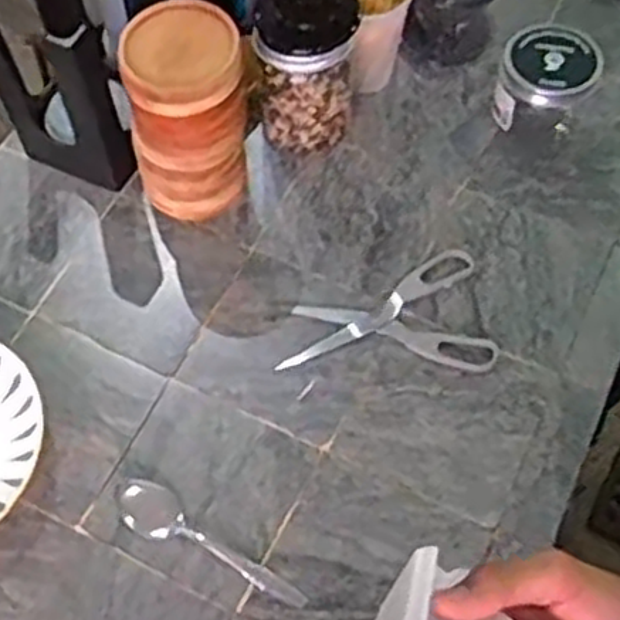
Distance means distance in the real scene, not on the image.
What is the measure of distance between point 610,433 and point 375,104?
1110 mm

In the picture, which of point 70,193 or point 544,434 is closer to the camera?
point 544,434

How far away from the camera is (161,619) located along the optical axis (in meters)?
0.700

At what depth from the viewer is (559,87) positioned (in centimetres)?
86.4

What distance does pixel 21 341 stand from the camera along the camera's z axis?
32.29 inches

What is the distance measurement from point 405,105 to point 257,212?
20.5cm

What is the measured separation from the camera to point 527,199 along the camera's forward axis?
888 millimetres

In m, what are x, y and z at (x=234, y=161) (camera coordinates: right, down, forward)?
(-0.069, -0.136, 0.832)

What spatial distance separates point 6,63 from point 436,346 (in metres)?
0.470

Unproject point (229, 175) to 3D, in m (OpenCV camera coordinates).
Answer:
(-0.076, -0.125, 0.847)

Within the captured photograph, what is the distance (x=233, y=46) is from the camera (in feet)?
2.416

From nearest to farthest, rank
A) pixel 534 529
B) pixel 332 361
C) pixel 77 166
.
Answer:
1. pixel 534 529
2. pixel 332 361
3. pixel 77 166

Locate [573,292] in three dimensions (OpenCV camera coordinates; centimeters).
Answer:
(24.1, -1.5, 84.9)

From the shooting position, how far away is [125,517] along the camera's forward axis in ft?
2.382

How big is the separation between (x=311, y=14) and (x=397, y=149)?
0.594 ft

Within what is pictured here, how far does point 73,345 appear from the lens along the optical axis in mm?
820

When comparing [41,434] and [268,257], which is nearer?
[41,434]

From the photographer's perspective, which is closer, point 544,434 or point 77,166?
point 544,434

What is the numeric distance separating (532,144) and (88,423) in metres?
0.506

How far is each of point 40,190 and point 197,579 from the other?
0.426 metres

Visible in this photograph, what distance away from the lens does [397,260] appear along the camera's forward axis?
33.57 inches

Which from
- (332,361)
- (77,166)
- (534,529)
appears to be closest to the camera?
(534,529)

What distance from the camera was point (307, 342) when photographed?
2.673 ft
